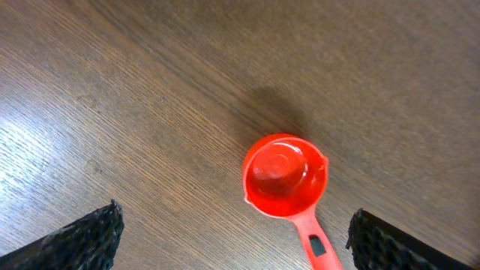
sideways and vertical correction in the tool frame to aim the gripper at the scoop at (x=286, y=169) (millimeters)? You'd move 36mm to the right and 36mm down.
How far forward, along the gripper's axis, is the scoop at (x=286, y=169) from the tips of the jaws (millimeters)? 89mm along the approach axis.
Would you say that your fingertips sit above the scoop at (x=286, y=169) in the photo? No.
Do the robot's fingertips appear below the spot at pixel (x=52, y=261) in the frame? No.
